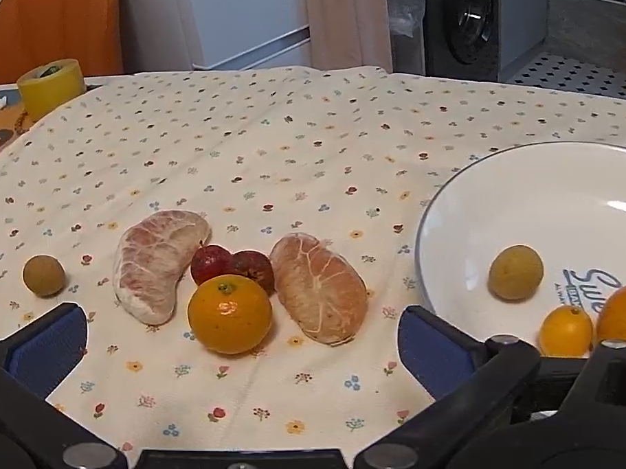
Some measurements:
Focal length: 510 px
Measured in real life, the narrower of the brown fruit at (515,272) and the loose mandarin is the brown fruit.
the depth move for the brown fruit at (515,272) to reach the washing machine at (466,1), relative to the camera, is farther
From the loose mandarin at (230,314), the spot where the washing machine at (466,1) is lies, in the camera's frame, 81.2 cm to the right, 72.2 cm up and 140.7 cm forward.
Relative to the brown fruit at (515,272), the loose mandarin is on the left in the image.
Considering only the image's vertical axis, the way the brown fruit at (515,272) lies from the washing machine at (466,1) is down.
